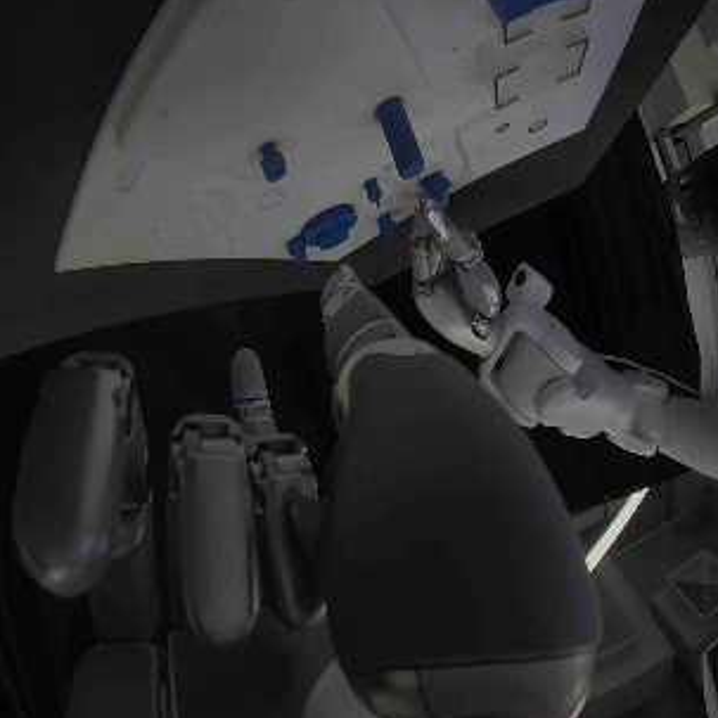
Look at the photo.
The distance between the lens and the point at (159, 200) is 0.167 m.
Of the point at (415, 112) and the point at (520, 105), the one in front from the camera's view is the point at (415, 112).
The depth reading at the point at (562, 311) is 1.278 m.
